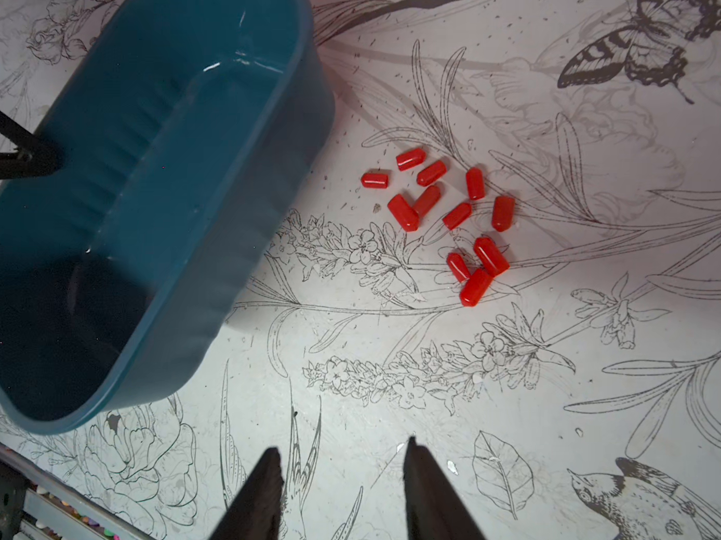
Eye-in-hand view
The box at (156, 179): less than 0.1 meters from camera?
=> no
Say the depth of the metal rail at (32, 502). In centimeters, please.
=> 32.2 centimeters
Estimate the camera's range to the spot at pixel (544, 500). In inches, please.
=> 8.4 inches
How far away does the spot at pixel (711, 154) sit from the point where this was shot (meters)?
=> 0.195 meters
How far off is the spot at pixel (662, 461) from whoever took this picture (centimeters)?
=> 20.0 centimeters
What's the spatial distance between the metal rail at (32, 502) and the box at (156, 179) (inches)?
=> 12.7 inches
